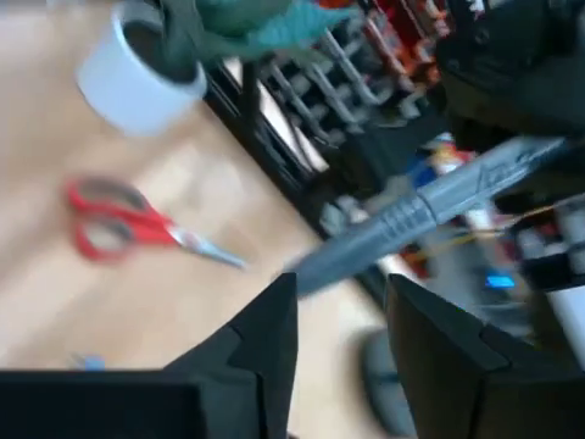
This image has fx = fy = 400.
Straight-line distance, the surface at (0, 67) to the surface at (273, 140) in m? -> 0.332
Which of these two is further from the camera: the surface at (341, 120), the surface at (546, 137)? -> surface at (341, 120)
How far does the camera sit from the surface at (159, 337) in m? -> 0.322
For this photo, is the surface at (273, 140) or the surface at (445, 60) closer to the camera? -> surface at (445, 60)
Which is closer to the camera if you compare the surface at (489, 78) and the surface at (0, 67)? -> surface at (489, 78)
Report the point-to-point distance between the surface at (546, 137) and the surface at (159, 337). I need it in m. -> 0.301
